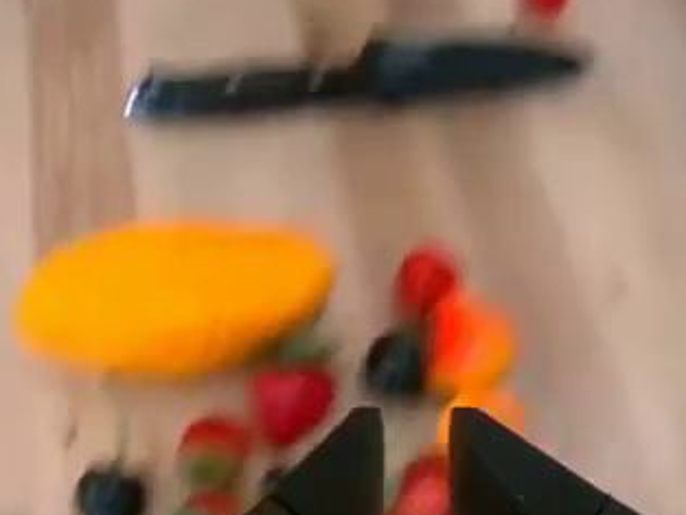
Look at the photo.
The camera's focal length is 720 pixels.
**Would the red strawberry @ (292, 391) go between two walls 0.01 meters apart?**
no

